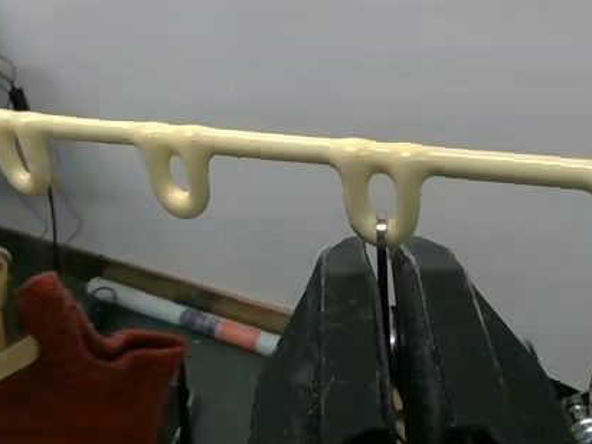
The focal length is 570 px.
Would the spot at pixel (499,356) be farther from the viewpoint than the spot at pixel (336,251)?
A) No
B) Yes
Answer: A
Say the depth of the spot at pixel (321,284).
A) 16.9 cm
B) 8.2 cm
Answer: B
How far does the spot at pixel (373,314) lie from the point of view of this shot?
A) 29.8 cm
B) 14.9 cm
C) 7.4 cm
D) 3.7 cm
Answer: C
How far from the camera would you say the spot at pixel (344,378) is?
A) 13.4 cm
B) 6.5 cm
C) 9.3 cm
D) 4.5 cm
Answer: B
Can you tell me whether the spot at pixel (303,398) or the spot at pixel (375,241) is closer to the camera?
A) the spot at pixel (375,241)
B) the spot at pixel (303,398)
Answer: B
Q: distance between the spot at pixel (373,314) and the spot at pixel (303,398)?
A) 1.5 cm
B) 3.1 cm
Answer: A
